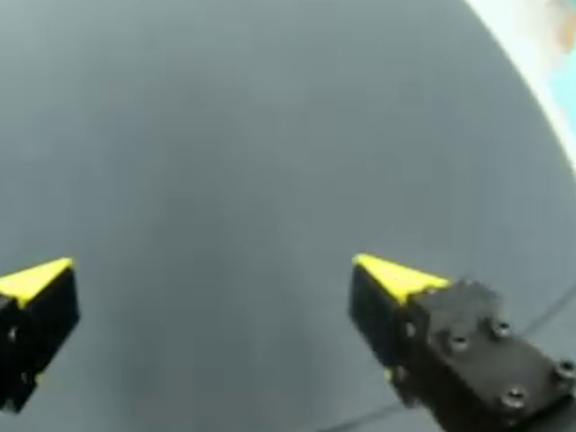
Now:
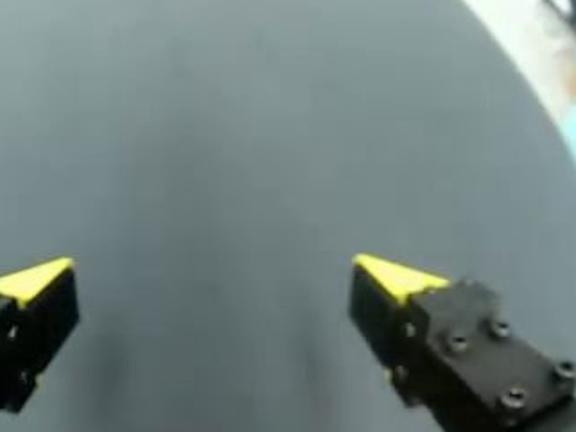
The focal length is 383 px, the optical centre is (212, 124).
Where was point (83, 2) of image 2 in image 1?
[100, 9]
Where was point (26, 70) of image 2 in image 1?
[60, 80]
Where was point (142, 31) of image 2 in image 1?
[160, 33]
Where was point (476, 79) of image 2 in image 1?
[457, 52]
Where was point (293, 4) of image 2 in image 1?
out of view
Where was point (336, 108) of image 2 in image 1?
[334, 90]
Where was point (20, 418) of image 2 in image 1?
[107, 377]
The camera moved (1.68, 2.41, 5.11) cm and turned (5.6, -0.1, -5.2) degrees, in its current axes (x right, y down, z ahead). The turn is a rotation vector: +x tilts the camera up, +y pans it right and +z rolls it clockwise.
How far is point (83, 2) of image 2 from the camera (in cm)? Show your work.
In image 1: (100, 9)
Lens distortion: too large to triangulate
Depth: about 35.4 cm
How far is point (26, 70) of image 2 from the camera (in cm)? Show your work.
In image 1: (60, 80)
Lens distortion: too large to triangulate
Depth: about 29.5 cm
